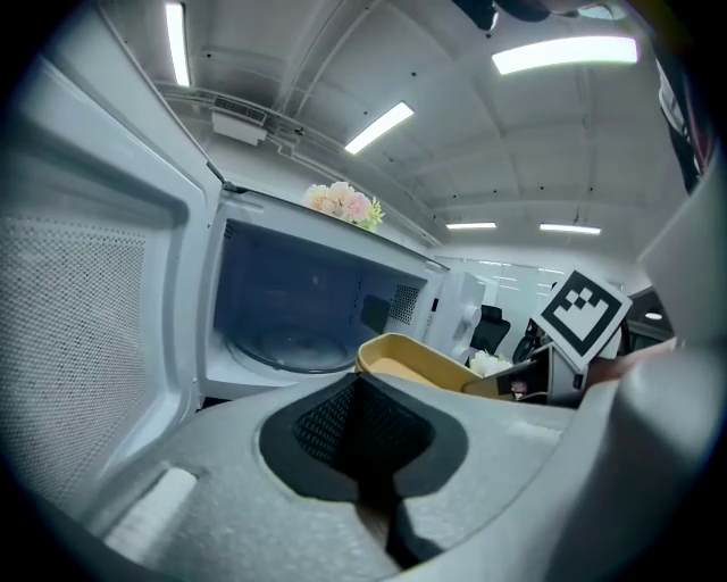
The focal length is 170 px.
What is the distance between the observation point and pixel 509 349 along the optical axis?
328.6cm

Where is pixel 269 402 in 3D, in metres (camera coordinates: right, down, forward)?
(-0.043, 0.053, 0.065)

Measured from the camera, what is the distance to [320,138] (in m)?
2.38

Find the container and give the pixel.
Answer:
[415, 363]

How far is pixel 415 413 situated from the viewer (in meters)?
0.06

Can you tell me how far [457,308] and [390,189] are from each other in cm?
428.2

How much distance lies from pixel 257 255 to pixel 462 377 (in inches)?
17.79

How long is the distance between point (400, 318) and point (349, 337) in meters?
0.18

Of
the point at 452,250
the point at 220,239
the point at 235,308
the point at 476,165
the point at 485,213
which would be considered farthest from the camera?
the point at 452,250

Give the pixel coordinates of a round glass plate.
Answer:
[284,341]

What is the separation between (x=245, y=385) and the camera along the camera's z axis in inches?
6.51

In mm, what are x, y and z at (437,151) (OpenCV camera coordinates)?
(1490, -2705, 2672)

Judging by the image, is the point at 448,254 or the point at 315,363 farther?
the point at 448,254

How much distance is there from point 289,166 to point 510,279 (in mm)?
5752

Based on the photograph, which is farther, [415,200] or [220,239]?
[415,200]

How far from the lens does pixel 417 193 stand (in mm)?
4166

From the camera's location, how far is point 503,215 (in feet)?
11.90

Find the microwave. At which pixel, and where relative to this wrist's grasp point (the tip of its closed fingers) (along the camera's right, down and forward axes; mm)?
(295, 306), offset (-177, -10, 312)

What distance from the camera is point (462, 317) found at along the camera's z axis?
0.906ft

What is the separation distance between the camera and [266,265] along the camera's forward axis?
14.75 inches
